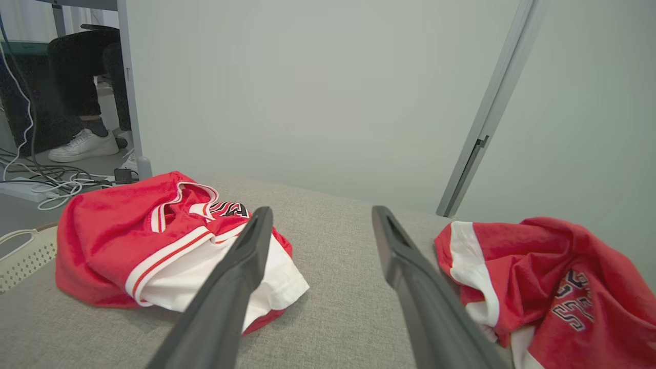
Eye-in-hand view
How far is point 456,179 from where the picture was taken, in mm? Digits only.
748
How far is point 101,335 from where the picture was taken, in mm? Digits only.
194
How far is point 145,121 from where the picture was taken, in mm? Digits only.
745
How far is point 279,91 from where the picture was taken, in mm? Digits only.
677
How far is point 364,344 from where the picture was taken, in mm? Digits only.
220
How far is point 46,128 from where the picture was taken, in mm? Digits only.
1053
